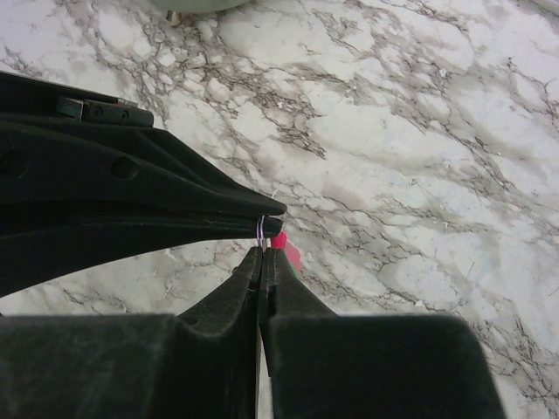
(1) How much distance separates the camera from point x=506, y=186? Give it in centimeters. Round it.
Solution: About 38 cm.
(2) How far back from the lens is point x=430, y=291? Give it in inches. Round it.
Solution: About 14 in.
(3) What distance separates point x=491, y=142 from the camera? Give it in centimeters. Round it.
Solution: About 39 cm.
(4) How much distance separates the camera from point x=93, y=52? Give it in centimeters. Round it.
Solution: About 48 cm.
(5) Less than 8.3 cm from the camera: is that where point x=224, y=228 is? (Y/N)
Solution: N.
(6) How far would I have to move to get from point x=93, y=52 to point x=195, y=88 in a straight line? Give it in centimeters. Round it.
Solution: About 17 cm.
